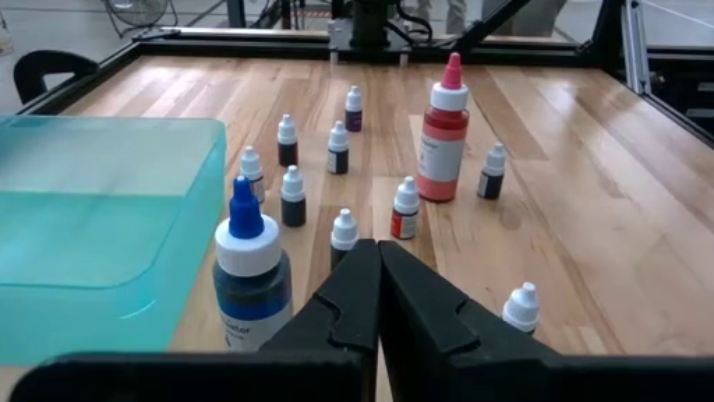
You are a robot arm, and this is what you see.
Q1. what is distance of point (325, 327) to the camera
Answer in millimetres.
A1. 65

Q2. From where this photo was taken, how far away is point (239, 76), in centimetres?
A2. 64.4

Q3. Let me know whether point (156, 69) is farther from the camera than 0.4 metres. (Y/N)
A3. Y

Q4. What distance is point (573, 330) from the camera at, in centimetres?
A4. 28.2

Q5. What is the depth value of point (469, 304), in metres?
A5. 0.074

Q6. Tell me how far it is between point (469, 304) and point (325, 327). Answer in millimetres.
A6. 24

